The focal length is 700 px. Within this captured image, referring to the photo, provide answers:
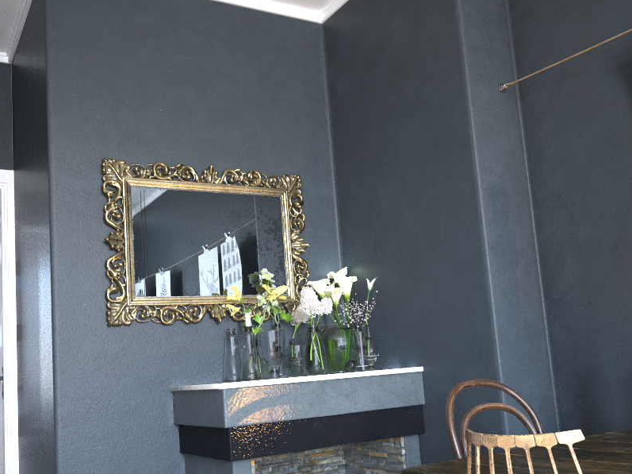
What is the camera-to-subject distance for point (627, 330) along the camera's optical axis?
2638 millimetres

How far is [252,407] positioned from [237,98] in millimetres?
1696

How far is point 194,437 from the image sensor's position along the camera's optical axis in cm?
303

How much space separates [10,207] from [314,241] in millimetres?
1789

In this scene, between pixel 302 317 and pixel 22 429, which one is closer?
pixel 302 317

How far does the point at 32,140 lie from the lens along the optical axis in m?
3.55

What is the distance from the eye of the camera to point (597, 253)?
9.09ft

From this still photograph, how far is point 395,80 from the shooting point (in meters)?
3.46

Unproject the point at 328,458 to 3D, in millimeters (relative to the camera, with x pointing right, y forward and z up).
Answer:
(64, 3509, -1119)

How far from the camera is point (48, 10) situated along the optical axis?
3.30 meters

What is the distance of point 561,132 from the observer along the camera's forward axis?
2.95 m

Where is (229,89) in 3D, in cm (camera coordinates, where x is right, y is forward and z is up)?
(-45, 370, 76)

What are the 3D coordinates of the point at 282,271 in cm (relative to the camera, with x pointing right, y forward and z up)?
(-17, 362, -18)

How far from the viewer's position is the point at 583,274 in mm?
2824

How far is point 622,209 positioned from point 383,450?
1518mm

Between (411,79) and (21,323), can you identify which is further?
(21,323)

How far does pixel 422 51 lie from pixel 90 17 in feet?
5.16

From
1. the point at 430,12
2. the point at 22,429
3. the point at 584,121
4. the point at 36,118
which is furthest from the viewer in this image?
the point at 22,429

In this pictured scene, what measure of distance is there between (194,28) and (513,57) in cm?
161

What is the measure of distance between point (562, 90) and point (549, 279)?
79cm

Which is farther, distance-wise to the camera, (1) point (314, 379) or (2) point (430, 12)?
(2) point (430, 12)

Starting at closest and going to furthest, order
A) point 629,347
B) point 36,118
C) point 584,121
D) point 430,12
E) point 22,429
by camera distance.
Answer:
point 629,347 → point 584,121 → point 430,12 → point 36,118 → point 22,429

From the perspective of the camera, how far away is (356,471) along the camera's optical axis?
11.3 ft
